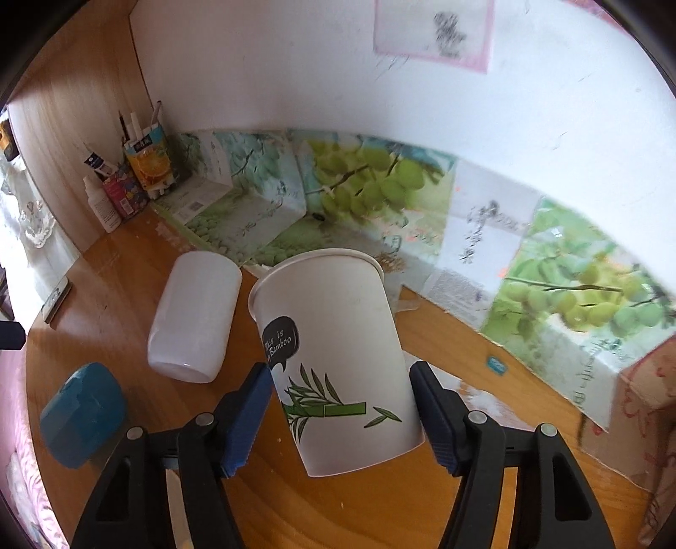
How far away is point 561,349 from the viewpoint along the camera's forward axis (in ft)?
0.509

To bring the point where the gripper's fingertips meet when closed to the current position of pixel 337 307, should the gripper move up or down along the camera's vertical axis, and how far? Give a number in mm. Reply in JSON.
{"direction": "up", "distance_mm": 33}

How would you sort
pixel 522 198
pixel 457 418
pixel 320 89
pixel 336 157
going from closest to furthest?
pixel 457 418 → pixel 522 198 → pixel 320 89 → pixel 336 157

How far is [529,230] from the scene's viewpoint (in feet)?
0.442

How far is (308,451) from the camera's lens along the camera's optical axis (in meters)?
0.082

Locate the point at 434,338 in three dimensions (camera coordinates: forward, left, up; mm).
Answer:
(182, -67, -30)

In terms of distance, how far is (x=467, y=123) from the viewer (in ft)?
0.378

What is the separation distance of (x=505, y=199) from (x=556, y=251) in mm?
50

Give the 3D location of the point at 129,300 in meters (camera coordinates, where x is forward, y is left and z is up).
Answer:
(0.236, 0.255, -0.004)

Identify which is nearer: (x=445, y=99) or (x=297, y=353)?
(x=297, y=353)

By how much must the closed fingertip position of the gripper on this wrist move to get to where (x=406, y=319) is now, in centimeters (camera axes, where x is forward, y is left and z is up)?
(6.3, -4.8, 2.0)

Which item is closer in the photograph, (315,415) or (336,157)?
(315,415)

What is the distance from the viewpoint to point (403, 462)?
0.442 ft

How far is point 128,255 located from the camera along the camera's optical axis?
0.292m

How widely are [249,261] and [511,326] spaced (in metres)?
0.245

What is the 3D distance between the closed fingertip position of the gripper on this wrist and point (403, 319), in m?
0.080

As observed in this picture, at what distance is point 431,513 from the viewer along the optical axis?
11.2 cm

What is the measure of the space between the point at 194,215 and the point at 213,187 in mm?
74

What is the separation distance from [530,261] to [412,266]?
0.102 metres

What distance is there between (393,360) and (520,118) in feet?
0.470

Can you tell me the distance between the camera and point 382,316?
0.327 ft

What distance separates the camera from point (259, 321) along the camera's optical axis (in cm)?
10.7

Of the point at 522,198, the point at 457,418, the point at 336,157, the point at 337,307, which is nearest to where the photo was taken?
the point at 457,418

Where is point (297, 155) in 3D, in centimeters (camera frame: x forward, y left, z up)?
(22.4, 4.4, 13.8)

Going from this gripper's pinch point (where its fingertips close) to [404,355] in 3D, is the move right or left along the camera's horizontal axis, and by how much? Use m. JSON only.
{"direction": "right", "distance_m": 0.043}

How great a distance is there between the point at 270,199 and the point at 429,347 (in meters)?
0.255

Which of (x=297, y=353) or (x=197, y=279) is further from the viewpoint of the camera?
(x=197, y=279)
